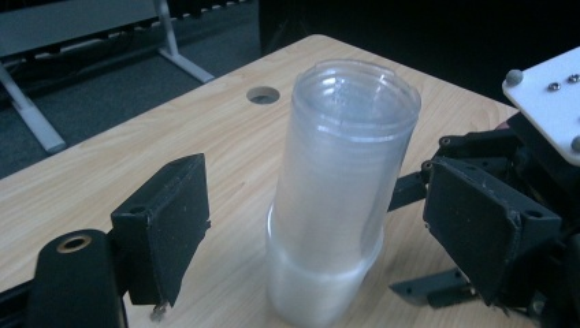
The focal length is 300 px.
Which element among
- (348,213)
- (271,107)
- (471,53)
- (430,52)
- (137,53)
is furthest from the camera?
(137,53)

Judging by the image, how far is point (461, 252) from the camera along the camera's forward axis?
8.3 centimetres

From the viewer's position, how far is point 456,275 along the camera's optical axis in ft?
0.514

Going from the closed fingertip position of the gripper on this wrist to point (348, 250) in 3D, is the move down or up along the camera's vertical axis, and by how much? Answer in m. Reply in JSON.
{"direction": "down", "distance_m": 0.036}

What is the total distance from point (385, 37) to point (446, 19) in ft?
0.753

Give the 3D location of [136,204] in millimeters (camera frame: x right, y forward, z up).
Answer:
(-36, 70, -9)

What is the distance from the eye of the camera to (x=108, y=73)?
1.593m

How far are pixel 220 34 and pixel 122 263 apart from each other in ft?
7.175

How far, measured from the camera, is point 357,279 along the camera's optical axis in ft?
0.564

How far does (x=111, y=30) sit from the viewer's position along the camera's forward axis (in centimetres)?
177.9

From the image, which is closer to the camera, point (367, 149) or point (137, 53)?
point (367, 149)

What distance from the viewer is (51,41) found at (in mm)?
1286

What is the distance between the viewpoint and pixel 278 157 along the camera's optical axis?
14.10 inches

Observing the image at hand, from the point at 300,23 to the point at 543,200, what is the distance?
1.458 metres

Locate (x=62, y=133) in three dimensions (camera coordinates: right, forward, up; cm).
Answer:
(-96.5, 124.9, 13.2)

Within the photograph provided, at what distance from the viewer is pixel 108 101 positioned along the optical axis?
1413 mm

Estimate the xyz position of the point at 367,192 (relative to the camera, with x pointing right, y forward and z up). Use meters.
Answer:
(0.033, 0.126, -0.012)

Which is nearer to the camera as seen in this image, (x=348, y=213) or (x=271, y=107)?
(x=348, y=213)

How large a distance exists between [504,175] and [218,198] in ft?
0.804

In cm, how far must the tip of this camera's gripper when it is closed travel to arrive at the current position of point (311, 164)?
1.3

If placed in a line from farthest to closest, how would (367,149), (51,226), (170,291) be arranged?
1. (51,226)
2. (367,149)
3. (170,291)

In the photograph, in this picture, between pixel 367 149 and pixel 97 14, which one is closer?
pixel 367 149

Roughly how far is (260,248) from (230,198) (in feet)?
0.216

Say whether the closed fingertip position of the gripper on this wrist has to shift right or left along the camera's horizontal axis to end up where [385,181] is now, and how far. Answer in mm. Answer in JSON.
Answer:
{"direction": "right", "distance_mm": 31}

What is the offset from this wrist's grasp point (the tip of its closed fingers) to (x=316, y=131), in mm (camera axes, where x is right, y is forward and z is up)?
(1, 2, 20)

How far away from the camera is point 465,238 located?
82 mm

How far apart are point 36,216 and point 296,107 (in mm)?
305
